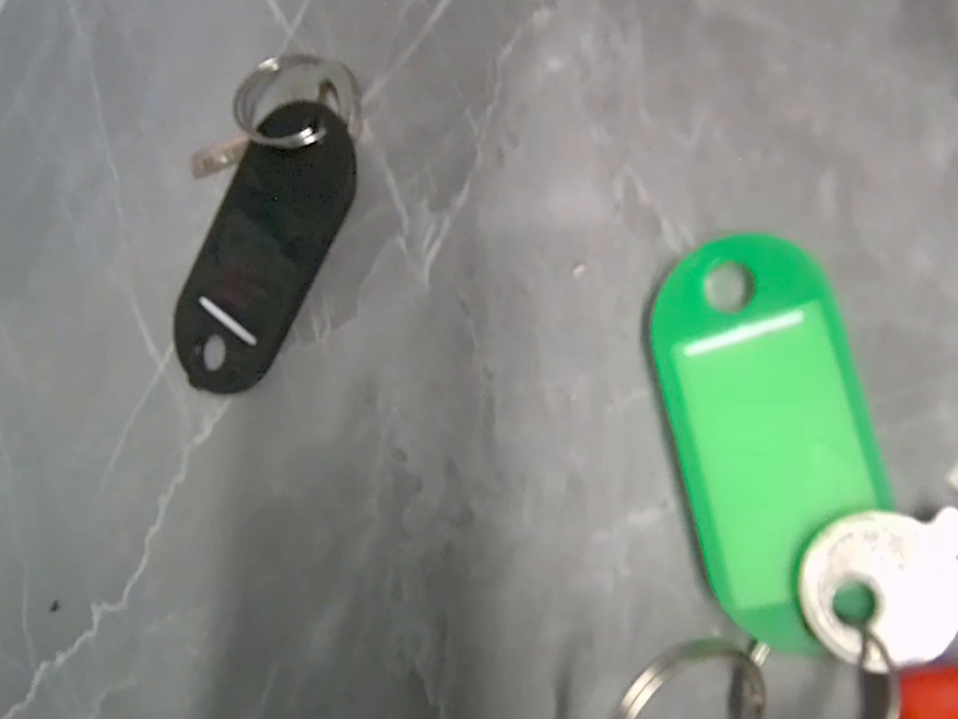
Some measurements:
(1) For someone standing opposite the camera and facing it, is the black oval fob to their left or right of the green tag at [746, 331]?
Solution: right
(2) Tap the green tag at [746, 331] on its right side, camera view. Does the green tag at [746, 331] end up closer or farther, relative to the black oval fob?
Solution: closer
